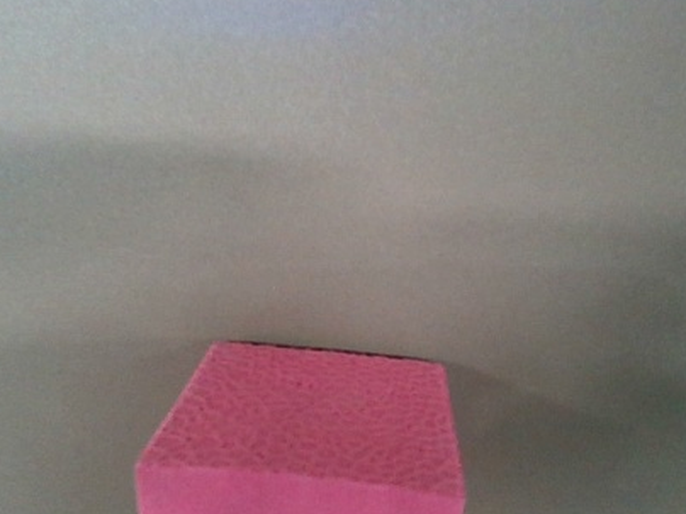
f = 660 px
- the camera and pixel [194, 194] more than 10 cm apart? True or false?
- true
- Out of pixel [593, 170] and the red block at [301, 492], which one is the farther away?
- pixel [593, 170]
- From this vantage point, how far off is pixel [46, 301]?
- 16.9 cm
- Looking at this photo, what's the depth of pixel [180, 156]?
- 15.9 cm
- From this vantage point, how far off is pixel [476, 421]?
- 17.6 cm
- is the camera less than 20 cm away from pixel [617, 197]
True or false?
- true
